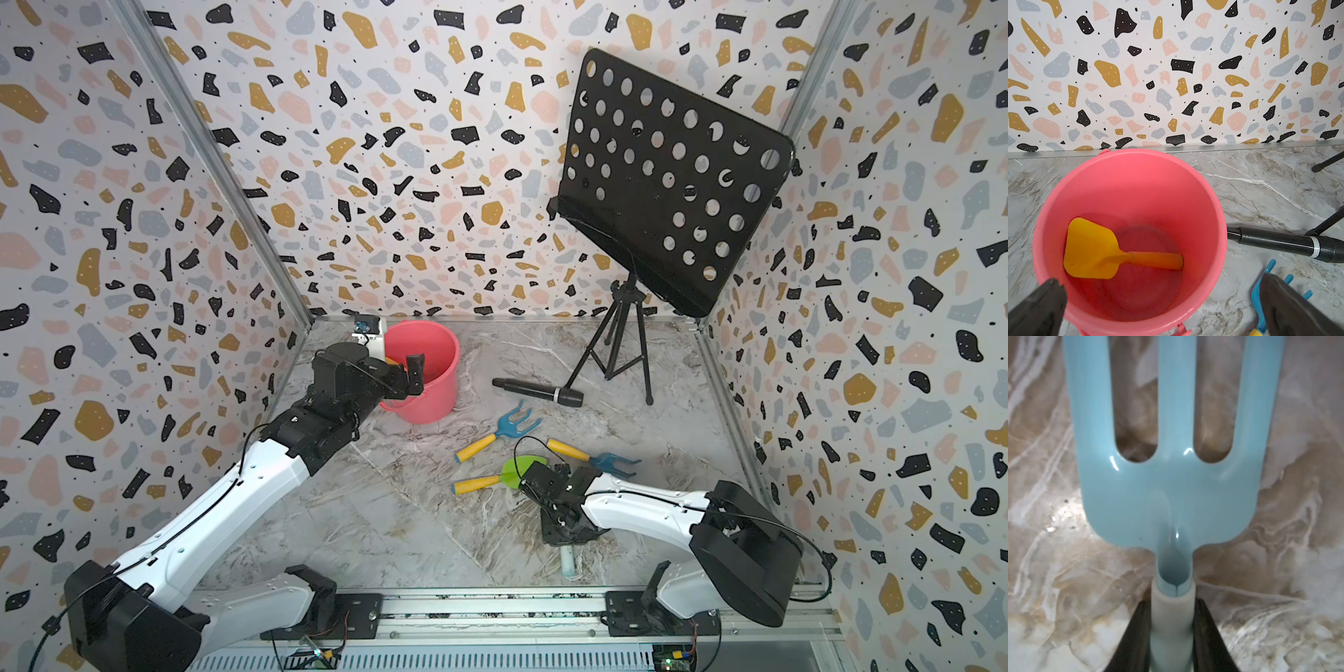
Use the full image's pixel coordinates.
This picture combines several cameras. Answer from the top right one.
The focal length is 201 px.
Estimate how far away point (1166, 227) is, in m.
0.380
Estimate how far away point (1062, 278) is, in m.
0.212
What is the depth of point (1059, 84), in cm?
42.9
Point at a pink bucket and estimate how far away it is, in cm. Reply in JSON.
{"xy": [1136, 185], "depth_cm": 33.0}
